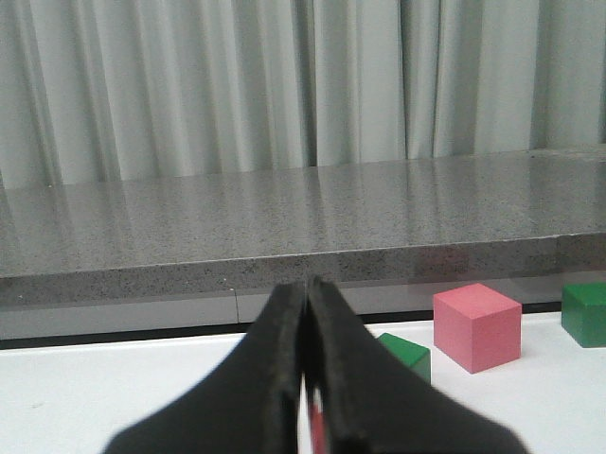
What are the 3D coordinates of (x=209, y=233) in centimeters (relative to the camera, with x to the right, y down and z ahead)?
(-13.3, 3.8, 65.7)

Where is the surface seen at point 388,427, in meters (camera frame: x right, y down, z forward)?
(0.011, 0.029, 0.061)

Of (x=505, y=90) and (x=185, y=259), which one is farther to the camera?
(x=505, y=90)

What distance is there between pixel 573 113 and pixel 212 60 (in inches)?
35.26

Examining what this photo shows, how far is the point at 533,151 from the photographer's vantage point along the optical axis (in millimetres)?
1113

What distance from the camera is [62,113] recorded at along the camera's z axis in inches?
44.61

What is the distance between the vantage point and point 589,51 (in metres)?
1.098

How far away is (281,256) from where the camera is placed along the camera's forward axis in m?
0.541

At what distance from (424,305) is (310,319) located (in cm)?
48.0

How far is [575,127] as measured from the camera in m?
1.161

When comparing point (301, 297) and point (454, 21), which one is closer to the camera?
point (301, 297)

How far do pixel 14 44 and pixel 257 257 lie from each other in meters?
0.960

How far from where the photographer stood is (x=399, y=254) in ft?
1.765

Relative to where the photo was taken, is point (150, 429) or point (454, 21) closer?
point (150, 429)

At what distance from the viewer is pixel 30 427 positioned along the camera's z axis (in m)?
0.436

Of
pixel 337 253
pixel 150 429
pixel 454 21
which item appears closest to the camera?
pixel 150 429

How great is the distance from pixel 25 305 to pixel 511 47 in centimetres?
108.8

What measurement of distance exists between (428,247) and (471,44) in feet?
2.500

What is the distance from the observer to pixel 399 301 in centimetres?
55.8

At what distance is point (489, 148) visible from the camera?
1.168 meters

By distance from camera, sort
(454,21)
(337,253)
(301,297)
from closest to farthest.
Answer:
(301,297), (337,253), (454,21)

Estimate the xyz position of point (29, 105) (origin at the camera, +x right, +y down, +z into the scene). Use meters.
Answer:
(-0.676, -0.248, 1.156)

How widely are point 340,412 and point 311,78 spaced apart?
3.668 ft
